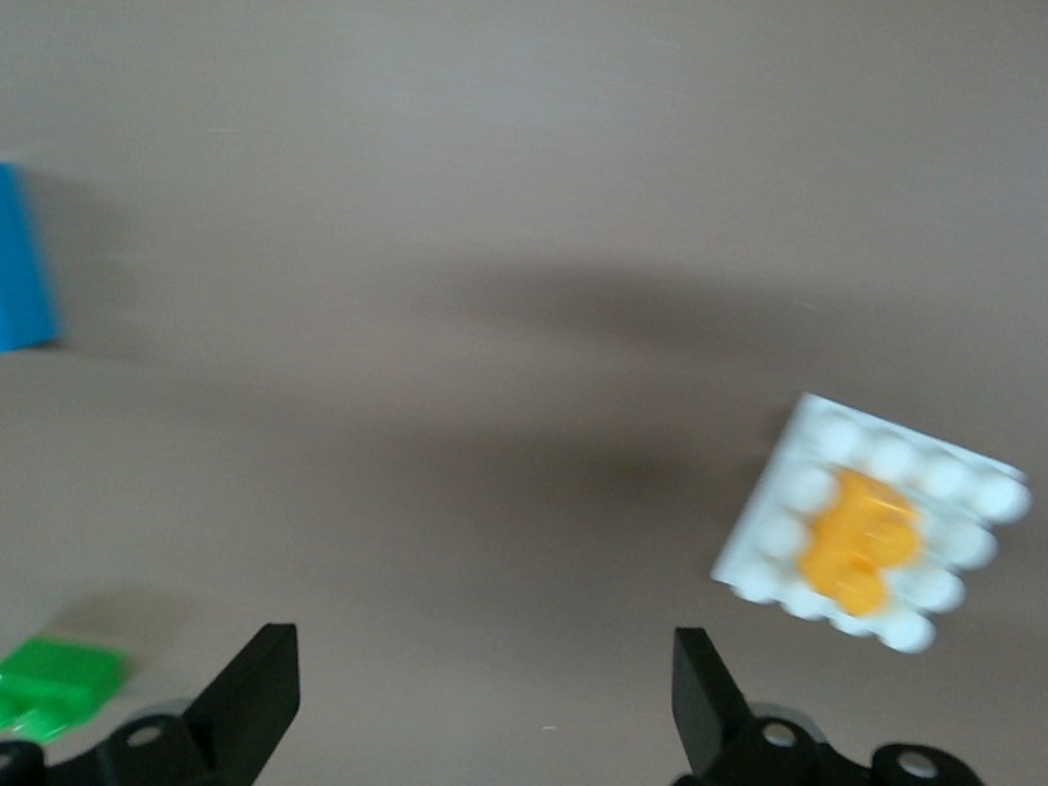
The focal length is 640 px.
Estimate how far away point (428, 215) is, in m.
0.331
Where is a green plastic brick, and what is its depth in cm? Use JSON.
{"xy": [53, 683], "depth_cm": 41.0}
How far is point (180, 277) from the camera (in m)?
0.350
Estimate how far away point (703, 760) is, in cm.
12.2
